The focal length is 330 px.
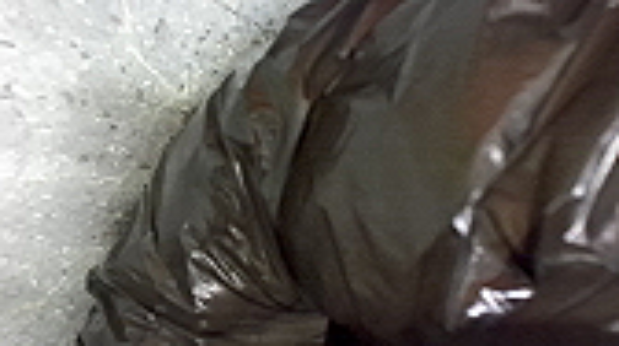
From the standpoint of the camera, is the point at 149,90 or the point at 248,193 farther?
the point at 149,90

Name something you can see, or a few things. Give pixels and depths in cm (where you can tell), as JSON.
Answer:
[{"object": "trash bag", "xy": [377, 185]}, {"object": "floor", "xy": [75, 112], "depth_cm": 19.4}]

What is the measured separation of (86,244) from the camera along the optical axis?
0.753 ft

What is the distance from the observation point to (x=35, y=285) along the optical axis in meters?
0.23

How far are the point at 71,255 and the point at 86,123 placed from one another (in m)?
0.10

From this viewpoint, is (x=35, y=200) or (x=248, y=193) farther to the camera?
(x=35, y=200)

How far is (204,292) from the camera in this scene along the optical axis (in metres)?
0.14

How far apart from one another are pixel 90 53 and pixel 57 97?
0.103ft

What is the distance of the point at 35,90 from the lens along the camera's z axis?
0.594ft

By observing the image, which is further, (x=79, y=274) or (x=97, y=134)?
(x=79, y=274)

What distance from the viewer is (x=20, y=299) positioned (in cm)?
22.7

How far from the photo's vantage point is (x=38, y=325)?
24.1cm

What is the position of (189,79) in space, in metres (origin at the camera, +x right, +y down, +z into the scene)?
(-0.078, -0.062, 0.219)

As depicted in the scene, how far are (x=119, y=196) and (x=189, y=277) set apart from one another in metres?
0.12

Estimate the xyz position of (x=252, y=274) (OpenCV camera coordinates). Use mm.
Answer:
(-23, 42, 138)

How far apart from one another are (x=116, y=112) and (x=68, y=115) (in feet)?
0.08

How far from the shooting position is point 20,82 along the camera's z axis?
0.580ft

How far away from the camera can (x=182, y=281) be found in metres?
0.14
